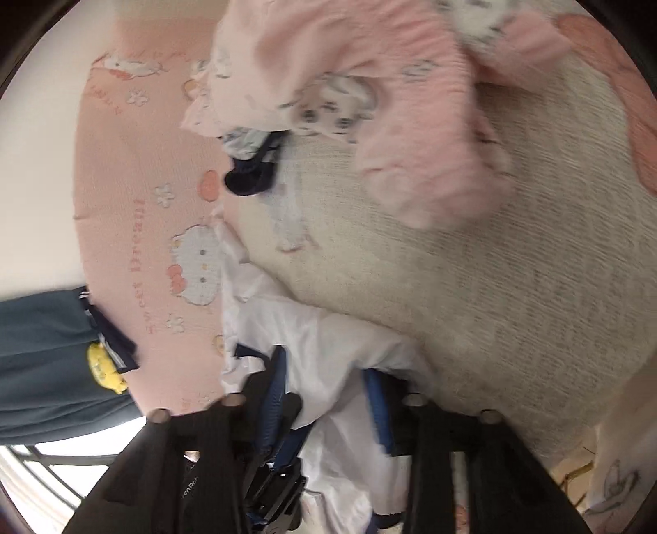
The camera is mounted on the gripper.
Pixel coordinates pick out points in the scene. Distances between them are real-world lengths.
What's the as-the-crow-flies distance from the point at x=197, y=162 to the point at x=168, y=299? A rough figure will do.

320 millimeters

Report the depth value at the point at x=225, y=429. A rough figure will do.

62 millimeters

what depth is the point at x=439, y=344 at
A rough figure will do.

100 millimeters

